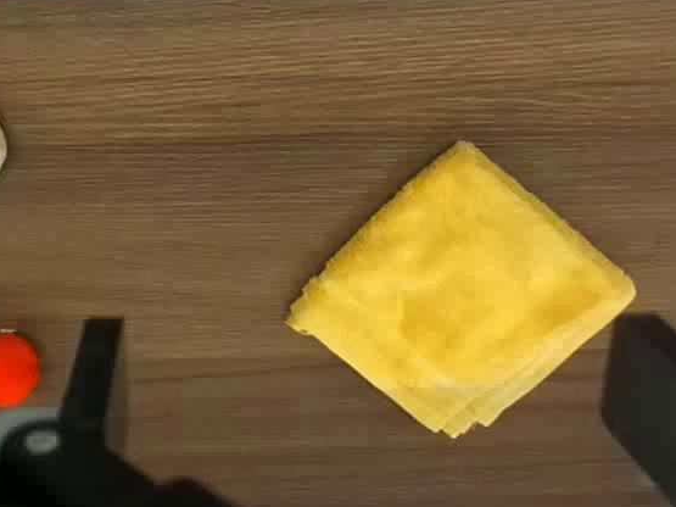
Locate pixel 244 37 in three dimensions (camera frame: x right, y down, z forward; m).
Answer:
(-0.061, -0.139, 0.572)

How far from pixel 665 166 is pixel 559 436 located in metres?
0.216

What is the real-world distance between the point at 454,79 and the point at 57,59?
25.9 cm

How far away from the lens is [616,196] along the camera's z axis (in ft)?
2.062

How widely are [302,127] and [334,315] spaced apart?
0.133m

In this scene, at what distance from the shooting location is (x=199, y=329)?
2.144 ft

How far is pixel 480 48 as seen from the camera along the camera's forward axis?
585 millimetres

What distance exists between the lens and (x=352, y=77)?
1.925ft

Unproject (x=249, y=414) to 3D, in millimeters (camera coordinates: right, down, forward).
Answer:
(-69, 124, 683)

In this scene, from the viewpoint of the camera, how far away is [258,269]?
63.7 centimetres

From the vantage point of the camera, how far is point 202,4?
56.2 centimetres

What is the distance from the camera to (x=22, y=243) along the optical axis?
2.034 ft

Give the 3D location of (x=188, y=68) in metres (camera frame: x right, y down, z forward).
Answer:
(-0.098, -0.121, 0.578)

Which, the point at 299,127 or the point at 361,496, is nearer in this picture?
the point at 299,127

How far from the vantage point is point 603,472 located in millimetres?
714

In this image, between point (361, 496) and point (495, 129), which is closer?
point (495, 129)

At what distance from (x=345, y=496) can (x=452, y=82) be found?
0.334 metres

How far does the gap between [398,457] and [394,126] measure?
0.263 m

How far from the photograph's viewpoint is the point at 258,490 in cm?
70.9

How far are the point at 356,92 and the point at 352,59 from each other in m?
0.022
